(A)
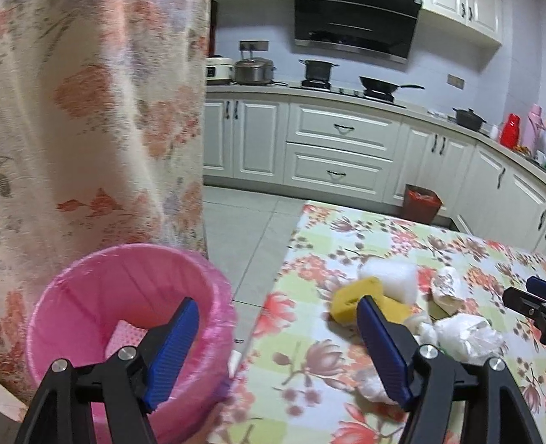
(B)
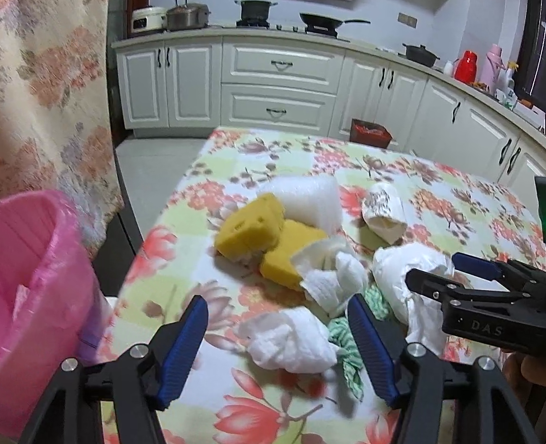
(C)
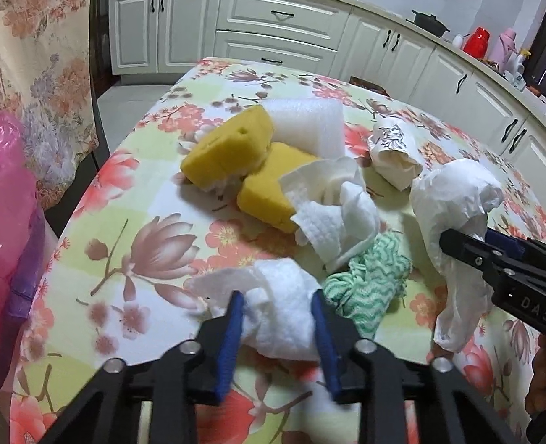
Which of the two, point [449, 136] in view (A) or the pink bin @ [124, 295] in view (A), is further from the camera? Point [449, 136] in view (A), it's more distant.
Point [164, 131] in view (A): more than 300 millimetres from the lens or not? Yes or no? Yes
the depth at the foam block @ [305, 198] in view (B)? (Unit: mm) Roughly 256 millimetres.
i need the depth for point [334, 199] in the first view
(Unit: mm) 1818 millimetres, roughly.
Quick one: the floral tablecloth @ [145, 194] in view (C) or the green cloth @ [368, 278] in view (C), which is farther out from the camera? The floral tablecloth, by depth.
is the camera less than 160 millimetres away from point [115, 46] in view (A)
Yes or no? No
